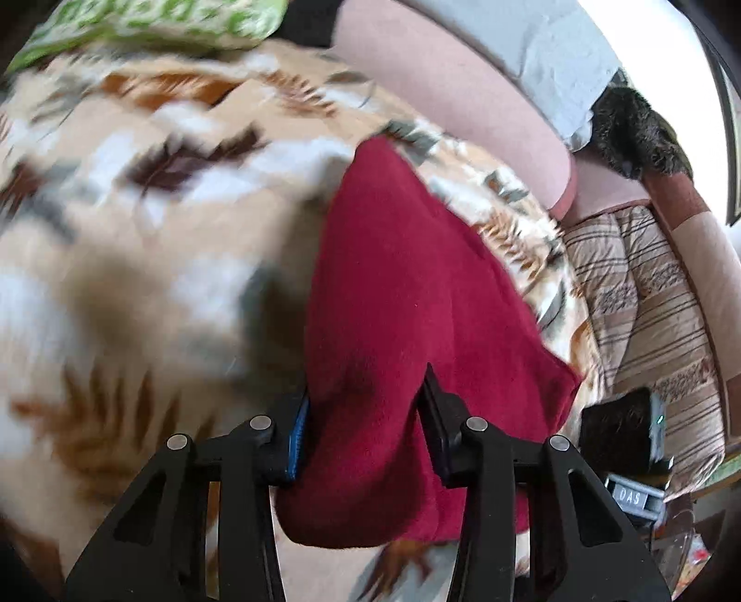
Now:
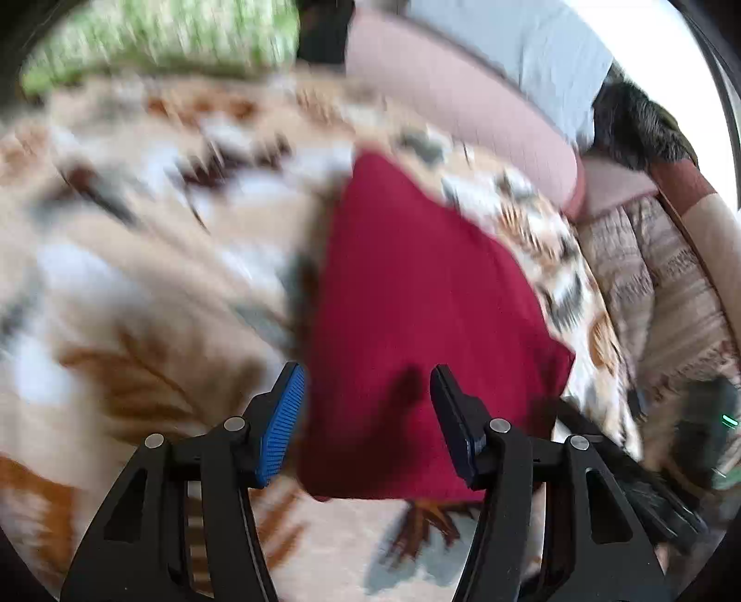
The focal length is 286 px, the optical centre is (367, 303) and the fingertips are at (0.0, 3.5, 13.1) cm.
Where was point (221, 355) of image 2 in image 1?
[179, 399]
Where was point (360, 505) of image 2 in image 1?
[335, 553]
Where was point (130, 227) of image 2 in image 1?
[67, 238]
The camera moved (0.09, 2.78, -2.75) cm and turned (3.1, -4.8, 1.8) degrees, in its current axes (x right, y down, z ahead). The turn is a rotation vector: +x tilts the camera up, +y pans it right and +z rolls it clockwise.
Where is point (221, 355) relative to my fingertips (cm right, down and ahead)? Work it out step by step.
Same point in image 1: (179, 399)
Lens distortion: too large to triangulate
Depth by eye ≈ 14.3 cm
Right of the camera ≈ -8.2 cm
Down from the camera ≈ 2.9 cm
Offset = (right, down, depth) - fingertips = (-8.2, 2.9, 14.3) - (0.0, 3.5, 13.1) = (-8.2, -0.6, 1.2) cm
Between the fingers? no
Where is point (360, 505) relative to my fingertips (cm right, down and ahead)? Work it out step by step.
Same point in image 1: (335, 553)
Lens distortion: too large to triangulate
Depth by eye ≈ 13.6 cm
Right of the camera ≈ -0.4 cm
Down from the camera ≈ 11.8 cm
Offset = (right, down, depth) - fingertips = (-0.4, 11.8, 13.6) - (0.0, 3.5, 13.1) = (-0.4, 8.3, 0.5) cm
Between the fingers? no
